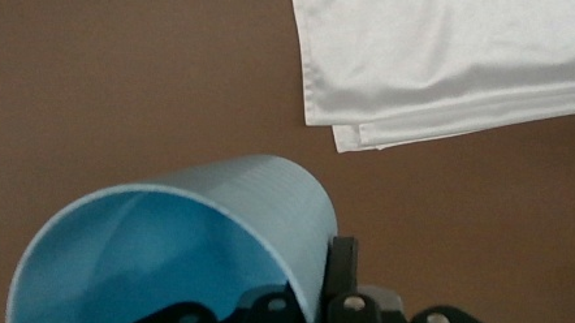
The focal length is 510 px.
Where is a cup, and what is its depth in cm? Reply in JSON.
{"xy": [174, 253], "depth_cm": 17.9}
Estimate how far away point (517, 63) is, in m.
0.53
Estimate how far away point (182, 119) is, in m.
0.58
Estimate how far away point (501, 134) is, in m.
0.54
